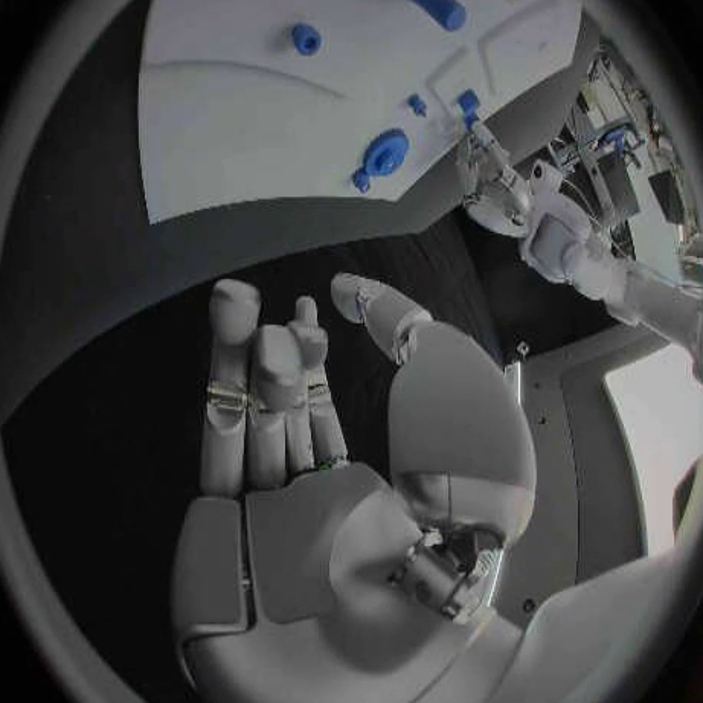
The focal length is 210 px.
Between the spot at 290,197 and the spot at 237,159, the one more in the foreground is the spot at 237,159.
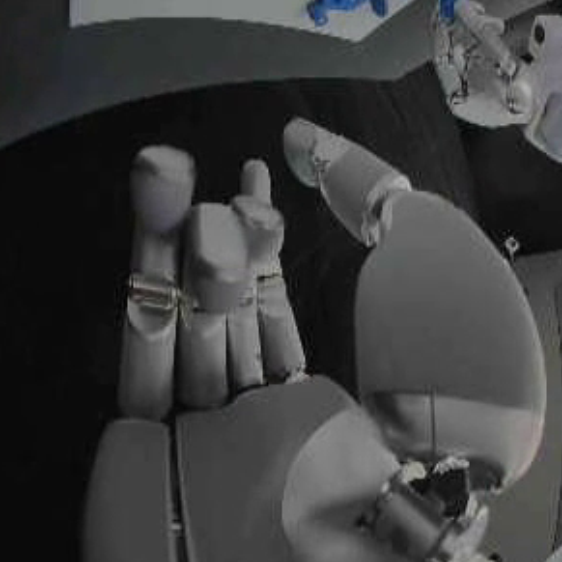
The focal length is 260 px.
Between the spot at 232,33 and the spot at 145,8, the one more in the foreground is the spot at 145,8.
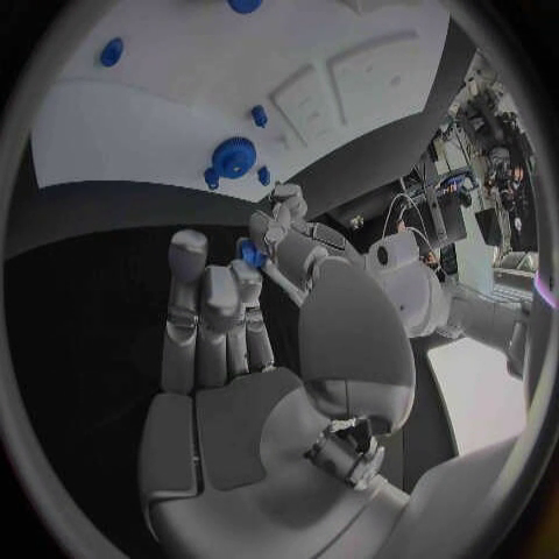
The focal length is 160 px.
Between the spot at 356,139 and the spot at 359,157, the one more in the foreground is the spot at 356,139.
